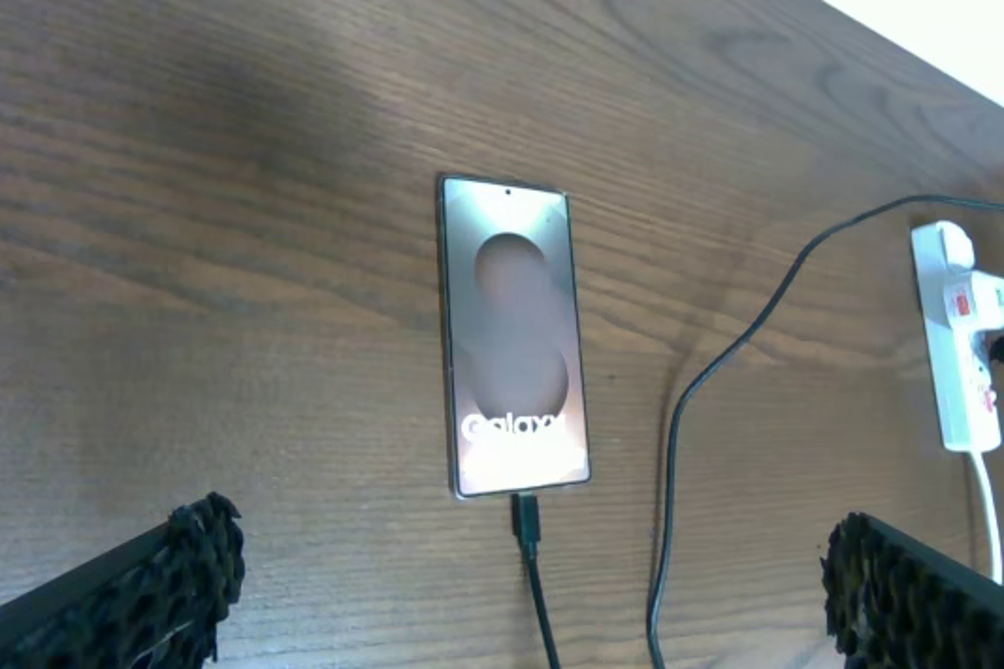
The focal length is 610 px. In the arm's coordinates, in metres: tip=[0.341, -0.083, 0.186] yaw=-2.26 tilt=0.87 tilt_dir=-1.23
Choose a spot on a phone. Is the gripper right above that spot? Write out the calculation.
Phone: pixel (511, 306)
Spot straight below the gripper: (288, 511)
Error right in the image ~ 0.100 m
Error up in the image ~ 0.105 m
Image right, in the arm's axes = (cos(yaw), sin(yaw)) = (cos(-2.26), sin(-2.26)) = (-0.636, -0.772)
Image up, in the arm's axes = (-sin(yaw), cos(yaw)) = (0.772, -0.636)
Move = error right * image right + error up * image up = 0.100 * (-0.636, -0.772) + 0.105 * (0.772, -0.636) = (0.017, -0.144) m
Goal = tip + move = (0.341, -0.083) + (0.017, -0.144) = (0.358, -0.227) m
Distance to move = sqrt(0.017**2 + (-0.144)**2) = 0.145 m
Lined up (within 0.02 m)? 0.145 >= 0.02, so no
